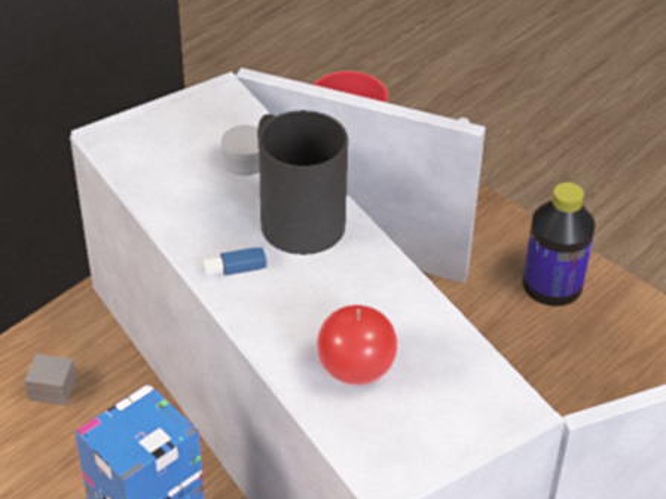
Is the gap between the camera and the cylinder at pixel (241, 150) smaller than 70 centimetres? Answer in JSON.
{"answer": false}
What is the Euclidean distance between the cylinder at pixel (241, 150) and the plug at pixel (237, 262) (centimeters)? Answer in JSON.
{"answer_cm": 13}
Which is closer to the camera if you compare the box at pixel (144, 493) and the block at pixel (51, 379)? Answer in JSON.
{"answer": "box"}
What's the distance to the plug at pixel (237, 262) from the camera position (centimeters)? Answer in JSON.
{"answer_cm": 124}
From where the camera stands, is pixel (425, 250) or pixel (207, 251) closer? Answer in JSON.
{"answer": "pixel (207, 251)"}
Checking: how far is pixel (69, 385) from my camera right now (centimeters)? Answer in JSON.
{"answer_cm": 141}
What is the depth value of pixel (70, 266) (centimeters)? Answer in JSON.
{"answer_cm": 203}
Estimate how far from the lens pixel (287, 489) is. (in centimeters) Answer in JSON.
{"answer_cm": 122}
